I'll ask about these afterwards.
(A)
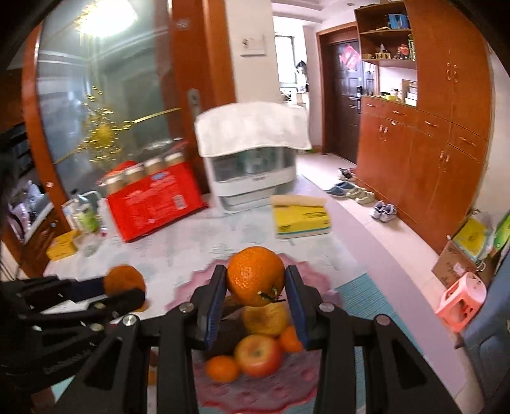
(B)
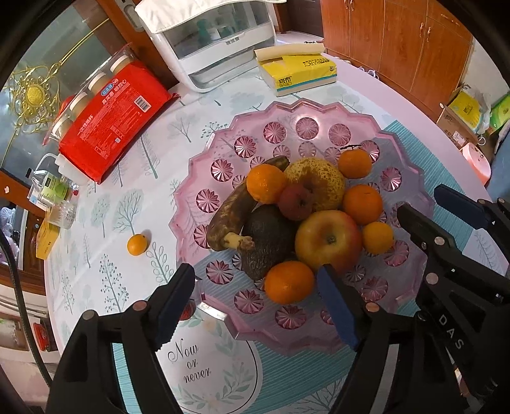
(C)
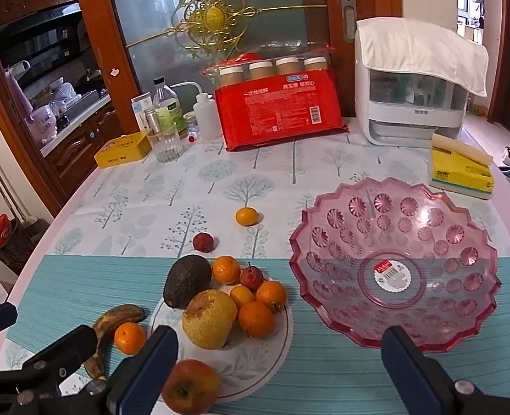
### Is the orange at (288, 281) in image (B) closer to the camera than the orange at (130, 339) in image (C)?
Yes.

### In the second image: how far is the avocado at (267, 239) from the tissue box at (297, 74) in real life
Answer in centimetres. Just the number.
29.8

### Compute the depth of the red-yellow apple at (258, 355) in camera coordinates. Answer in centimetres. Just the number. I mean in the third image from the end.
21.1

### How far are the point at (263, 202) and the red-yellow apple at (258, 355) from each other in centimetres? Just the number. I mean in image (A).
44.1

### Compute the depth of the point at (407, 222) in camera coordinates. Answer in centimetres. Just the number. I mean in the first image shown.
141.2

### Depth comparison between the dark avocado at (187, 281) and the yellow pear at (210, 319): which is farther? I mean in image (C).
dark avocado

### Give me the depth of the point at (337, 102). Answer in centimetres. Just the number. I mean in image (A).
248.3

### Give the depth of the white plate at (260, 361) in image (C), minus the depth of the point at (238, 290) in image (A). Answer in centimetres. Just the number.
18.8

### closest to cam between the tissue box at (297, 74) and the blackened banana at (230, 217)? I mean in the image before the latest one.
blackened banana

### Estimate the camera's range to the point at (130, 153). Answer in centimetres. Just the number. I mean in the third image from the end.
56.2

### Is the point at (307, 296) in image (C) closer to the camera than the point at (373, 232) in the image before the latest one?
No.

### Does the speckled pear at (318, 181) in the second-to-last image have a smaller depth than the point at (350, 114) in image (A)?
Yes.

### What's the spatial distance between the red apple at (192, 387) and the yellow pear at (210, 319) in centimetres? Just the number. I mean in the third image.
7.8

